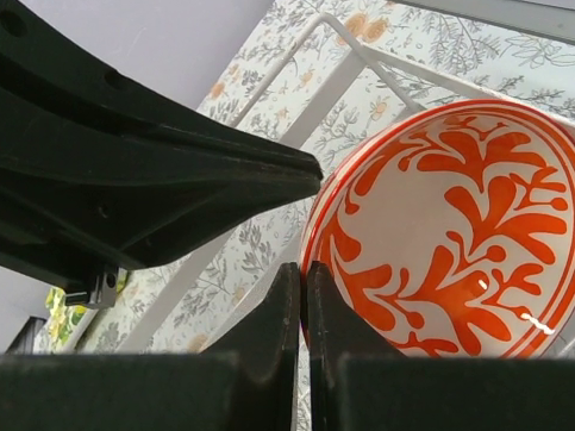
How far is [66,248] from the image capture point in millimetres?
179

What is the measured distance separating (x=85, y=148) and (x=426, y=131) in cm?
10.9

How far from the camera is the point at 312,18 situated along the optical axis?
55.5 centimetres

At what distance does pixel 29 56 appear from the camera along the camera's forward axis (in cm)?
13.6

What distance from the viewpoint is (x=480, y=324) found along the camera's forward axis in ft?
0.59

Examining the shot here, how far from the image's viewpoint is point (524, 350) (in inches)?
6.81

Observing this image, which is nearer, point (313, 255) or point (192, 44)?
point (313, 255)

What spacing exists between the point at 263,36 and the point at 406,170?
20.97 inches

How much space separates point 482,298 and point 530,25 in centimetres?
24.3

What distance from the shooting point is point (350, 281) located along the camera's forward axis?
0.539 ft

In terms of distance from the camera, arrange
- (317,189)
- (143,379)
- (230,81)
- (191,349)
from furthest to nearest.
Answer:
(230,81) > (191,349) > (317,189) > (143,379)

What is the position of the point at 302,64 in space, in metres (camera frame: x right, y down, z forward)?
(0.018, -0.168, 0.521)

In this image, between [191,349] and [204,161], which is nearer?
[204,161]

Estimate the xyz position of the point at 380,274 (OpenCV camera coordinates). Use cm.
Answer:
(3.5, 2.2, 17.3)

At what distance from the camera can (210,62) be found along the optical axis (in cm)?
72.3

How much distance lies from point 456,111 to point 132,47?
633 mm

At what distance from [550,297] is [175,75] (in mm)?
653

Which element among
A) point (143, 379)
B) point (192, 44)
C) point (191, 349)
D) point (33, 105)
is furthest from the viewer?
point (192, 44)

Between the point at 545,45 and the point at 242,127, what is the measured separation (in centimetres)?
35.1

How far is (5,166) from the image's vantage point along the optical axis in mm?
126

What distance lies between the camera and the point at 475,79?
1.068 ft

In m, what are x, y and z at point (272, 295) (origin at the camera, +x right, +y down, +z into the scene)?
(-0.004, 0.019, 0.112)

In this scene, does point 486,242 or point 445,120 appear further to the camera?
point 486,242
